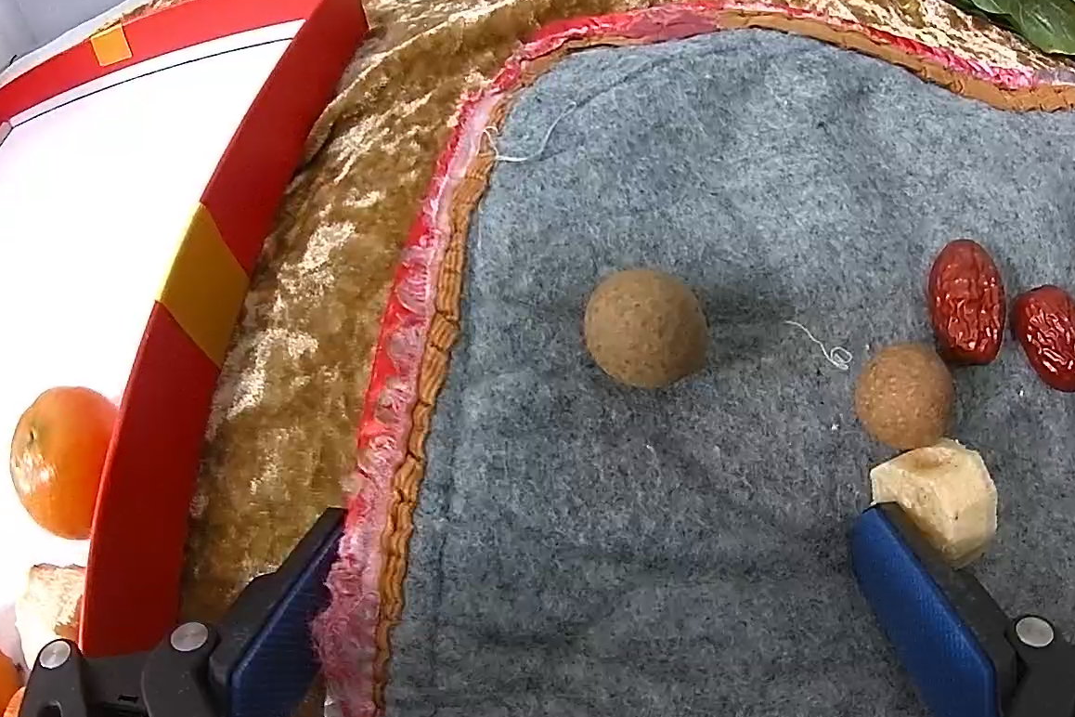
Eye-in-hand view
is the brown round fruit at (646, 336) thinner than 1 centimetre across no
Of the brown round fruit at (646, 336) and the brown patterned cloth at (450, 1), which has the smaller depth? The closer one is the brown round fruit.
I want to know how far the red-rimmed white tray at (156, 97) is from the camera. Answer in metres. 0.16 metres.
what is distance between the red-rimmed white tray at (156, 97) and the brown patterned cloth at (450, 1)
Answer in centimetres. Estimated: 13 centimetres.
